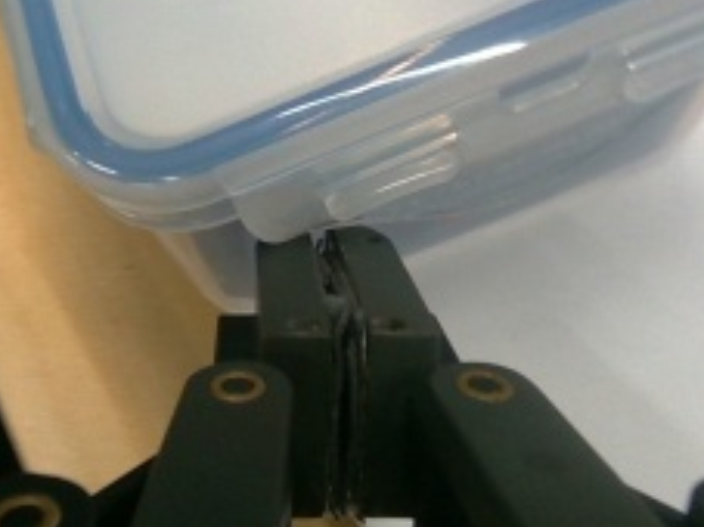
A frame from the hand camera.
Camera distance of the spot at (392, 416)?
79 mm
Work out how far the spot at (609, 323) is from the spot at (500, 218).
31 mm
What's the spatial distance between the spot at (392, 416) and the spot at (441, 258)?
72 mm
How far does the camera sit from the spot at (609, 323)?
143 mm
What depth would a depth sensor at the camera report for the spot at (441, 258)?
147 mm
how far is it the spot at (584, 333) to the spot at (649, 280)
17 mm
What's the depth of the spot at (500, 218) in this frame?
153 mm
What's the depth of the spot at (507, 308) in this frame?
146 mm
